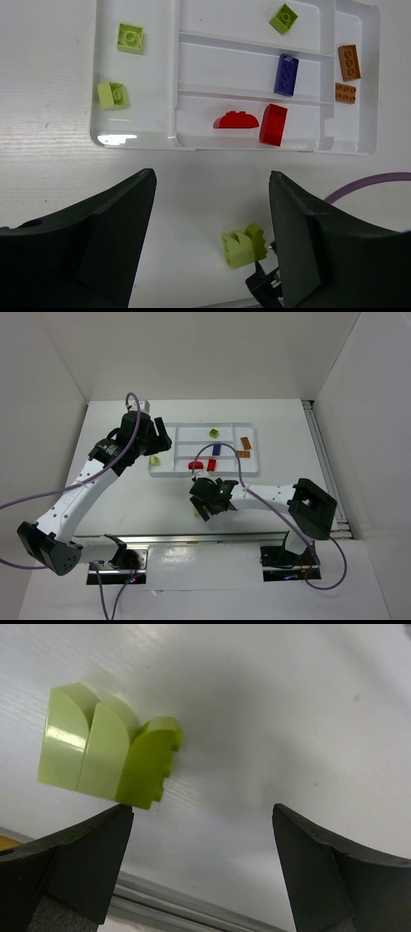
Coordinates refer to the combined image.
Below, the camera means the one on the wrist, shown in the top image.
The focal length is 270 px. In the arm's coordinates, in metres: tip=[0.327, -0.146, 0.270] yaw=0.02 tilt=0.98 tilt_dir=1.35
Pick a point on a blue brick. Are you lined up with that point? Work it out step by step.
Blue brick: pixel (287, 74)
Spot straight below the gripper: (156, 165)
Error right in the picture ≈ 0.207 m
Error up in the picture ≈ 0.152 m
Picture right, in the arm's axes = (cos(yaw), sin(yaw)) = (cos(0.02), sin(0.02)) = (1.000, 0.020)
Picture up, in the arm's axes = (-sin(yaw), cos(yaw)) = (-0.020, 1.000)
Move = error right × picture right + error up × picture up = 0.207 × (1.000, 0.020) + 0.152 × (-0.020, 1.000) = (0.204, 0.156) m
Target = tip + move = (0.327, -0.146) + (0.204, 0.156) = (0.531, 0.010) m
Distance to move = √(0.204² + 0.156²) = 0.257 m
Lined up (within 0.02 m)? 0.257 ≥ 0.02, so no
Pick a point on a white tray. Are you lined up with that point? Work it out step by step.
White tray: pixel (227, 5)
Spot straight below the gripper: (156, 165)
Error right in the picture ≈ 0.102 m
Error up in the picture ≈ 0.252 m
Picture right, in the arm's axes = (cos(yaw), sin(yaw)) = (cos(0.02), sin(0.02)) = (1.000, 0.020)
Picture up, in the arm's axes = (-sin(yaw), cos(yaw)) = (-0.020, 1.000)
Move = error right × picture right + error up × picture up = 0.102 × (1.000, 0.020) + 0.252 × (-0.020, 1.000) = (0.097, 0.254) m
Target = tip + move = (0.327, -0.146) + (0.097, 0.254) = (0.424, 0.108) m
Distance to move = √(0.097² + 0.254²) = 0.272 m
Lined up (within 0.02 m)? 0.272 ≥ 0.02, so no
